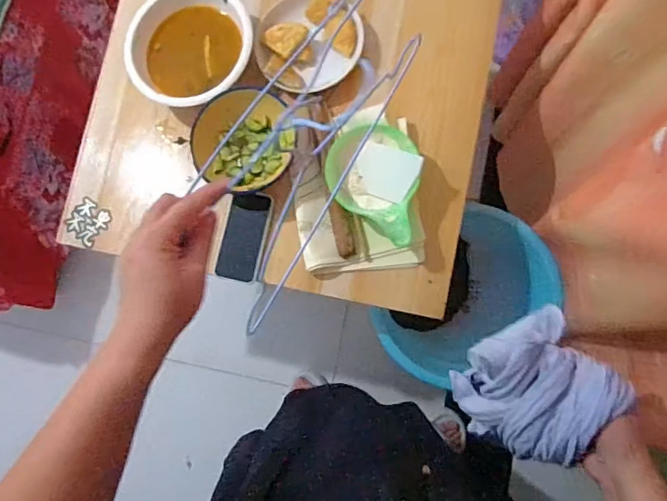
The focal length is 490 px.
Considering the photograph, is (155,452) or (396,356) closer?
(396,356)

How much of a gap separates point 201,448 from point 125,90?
3.060 ft

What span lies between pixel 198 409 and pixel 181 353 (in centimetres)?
16.3

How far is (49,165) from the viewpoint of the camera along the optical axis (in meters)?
1.244

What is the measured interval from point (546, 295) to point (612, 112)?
324 mm

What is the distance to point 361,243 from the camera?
0.809 metres

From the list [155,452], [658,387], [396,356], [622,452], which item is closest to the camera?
[622,452]

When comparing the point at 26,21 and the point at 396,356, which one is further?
the point at 26,21

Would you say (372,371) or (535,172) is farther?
(372,371)

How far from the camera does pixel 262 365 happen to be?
1363 millimetres

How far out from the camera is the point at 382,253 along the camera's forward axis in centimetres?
81.0

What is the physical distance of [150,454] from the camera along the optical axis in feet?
4.129

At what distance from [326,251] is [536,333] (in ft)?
1.284

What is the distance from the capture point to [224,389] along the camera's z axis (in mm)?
1339

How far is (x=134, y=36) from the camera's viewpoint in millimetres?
848

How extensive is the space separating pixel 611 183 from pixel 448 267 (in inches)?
11.46

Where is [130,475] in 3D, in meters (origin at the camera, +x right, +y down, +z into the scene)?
(-0.542, 0.600, 1.242)

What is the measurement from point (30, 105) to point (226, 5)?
65.5 cm

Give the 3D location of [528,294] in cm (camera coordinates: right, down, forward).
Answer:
(36.3, 8.4, 92.5)

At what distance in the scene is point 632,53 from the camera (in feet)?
2.323

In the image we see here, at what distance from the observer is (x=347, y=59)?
2.766ft

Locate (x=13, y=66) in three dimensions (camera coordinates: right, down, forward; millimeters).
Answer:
(-746, -426, 1113)

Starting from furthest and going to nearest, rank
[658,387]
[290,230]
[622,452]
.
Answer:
[290,230] > [658,387] > [622,452]
